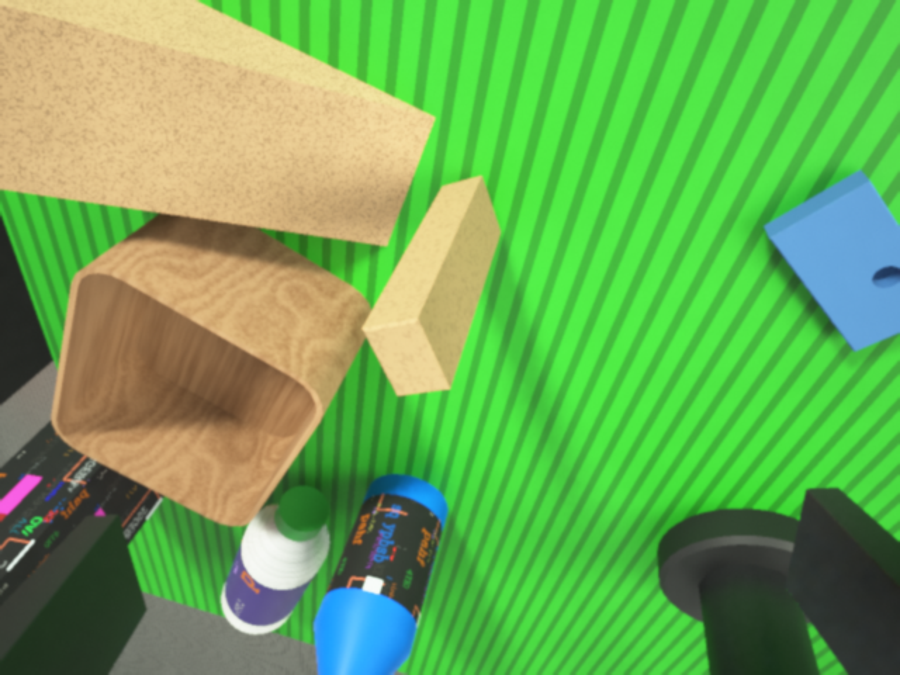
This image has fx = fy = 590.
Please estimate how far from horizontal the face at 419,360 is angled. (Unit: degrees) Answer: approximately 0 deg
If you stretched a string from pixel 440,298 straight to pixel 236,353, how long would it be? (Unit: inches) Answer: approximately 7 inches
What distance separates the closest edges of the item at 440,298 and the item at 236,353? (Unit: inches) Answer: approximately 2 inches
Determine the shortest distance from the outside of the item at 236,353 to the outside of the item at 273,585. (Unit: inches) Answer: approximately 1 inch
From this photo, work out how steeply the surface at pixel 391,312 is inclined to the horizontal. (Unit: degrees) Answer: approximately 90 deg
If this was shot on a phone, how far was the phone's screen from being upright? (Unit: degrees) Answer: approximately 51 deg
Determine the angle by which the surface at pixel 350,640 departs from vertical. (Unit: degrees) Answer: approximately 28 deg
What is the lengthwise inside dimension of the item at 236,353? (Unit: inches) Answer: approximately 5 inches
